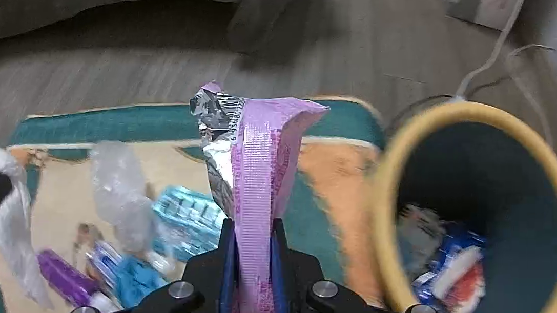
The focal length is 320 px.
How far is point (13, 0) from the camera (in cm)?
78.3
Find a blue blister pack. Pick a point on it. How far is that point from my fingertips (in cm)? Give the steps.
Where the fingertips would meet: pixel (254, 241), depth ~ 12.9 cm
Blue blister pack: pixel (188, 214), depth ~ 29.1 cm
Forward = object depth - fingertip depth = 29.1 - 12.9 = 16.2 cm
Right of the fingertips ~ -6.2 cm
Down from the fingertips ~ 2.0 cm
Distance = sqrt(forward**2 + right**2 + down**2) = sqrt(16.2**2 + (-6.2)**2 + 2.0**2) = 17.5 cm
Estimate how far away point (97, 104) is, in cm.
72.4
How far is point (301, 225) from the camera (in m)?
0.273
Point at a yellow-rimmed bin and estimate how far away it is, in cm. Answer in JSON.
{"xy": [385, 199], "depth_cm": 24.0}
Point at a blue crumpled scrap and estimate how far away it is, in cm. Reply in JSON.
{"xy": [139, 280], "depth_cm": 24.9}
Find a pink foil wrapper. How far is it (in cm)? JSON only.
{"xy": [257, 178], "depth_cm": 11.1}
